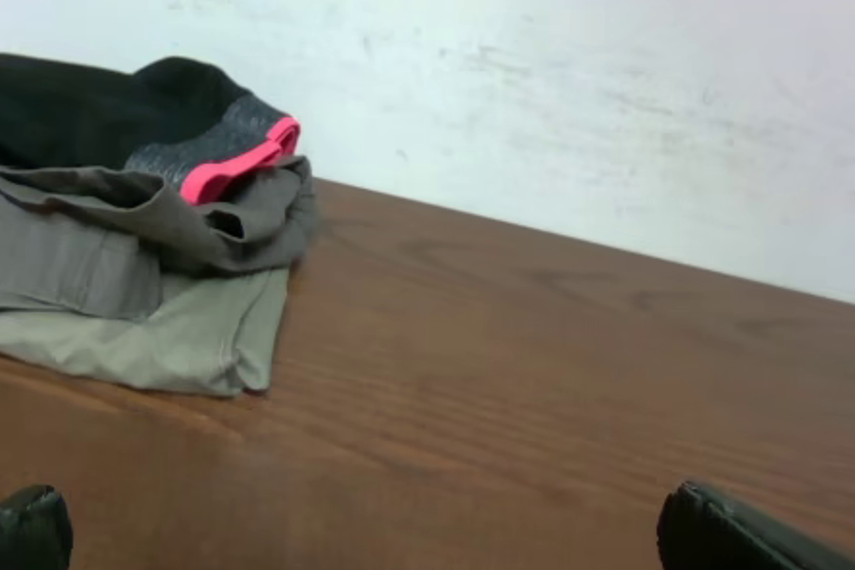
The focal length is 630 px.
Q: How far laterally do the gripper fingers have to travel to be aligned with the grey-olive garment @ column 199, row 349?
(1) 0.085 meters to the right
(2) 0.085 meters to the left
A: (2)
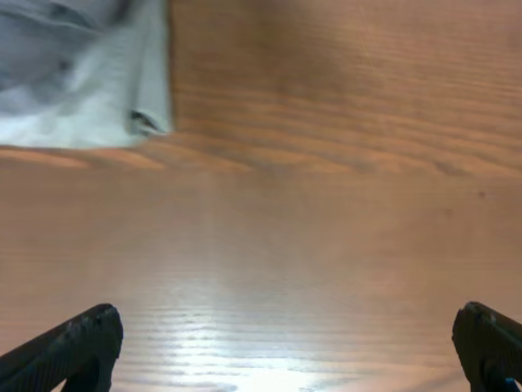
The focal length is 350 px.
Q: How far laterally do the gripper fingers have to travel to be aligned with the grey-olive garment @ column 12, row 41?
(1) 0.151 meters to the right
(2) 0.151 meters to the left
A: (2)
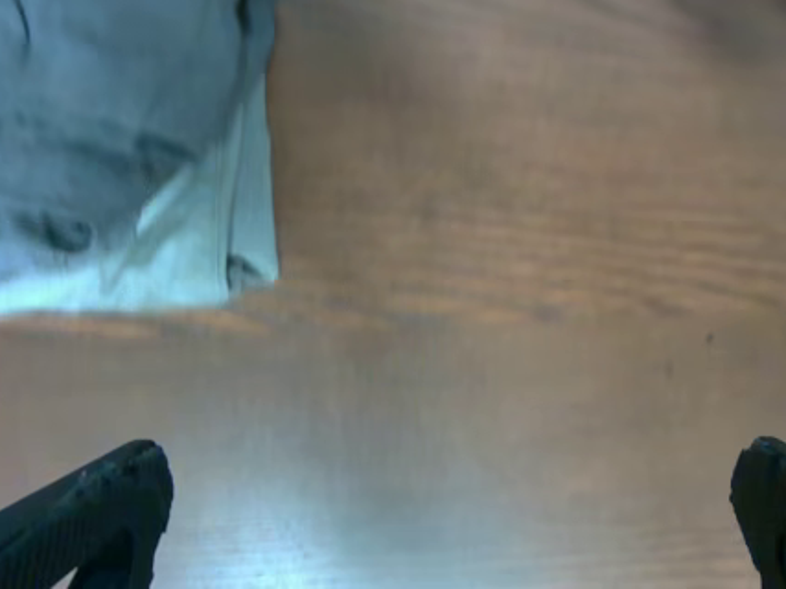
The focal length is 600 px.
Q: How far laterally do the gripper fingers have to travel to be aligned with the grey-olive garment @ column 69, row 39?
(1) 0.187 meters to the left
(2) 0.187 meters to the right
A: (1)
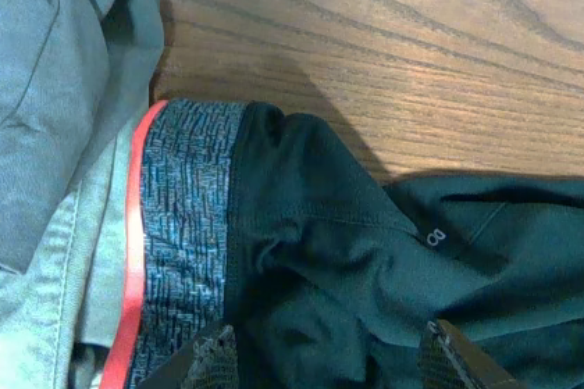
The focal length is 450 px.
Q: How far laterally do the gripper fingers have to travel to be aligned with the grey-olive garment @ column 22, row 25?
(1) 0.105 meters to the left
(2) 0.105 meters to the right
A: (1)
